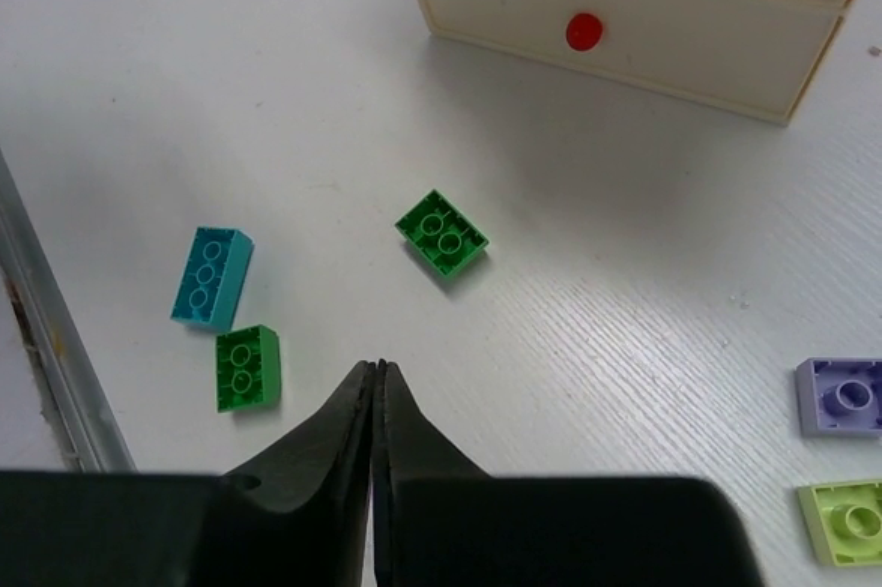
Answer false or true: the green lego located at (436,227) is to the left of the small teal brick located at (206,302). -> false
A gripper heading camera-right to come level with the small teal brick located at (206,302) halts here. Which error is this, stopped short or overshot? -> overshot
